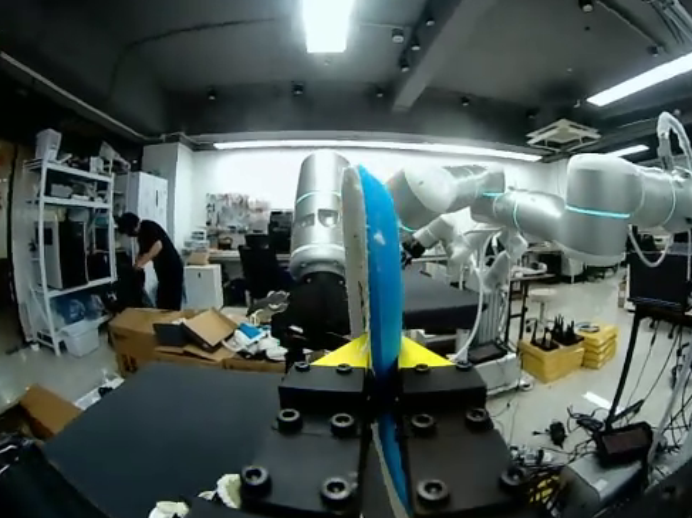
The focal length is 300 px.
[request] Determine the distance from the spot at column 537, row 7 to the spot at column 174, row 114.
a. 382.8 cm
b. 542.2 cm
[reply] b
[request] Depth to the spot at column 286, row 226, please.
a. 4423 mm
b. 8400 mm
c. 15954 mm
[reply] a
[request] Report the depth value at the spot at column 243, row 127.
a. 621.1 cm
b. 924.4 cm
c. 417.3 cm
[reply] c
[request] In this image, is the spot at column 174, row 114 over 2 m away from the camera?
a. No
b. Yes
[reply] b
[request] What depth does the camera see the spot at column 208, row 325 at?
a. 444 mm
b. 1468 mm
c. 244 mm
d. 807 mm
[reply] b
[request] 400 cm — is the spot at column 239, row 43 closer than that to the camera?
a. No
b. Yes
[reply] b
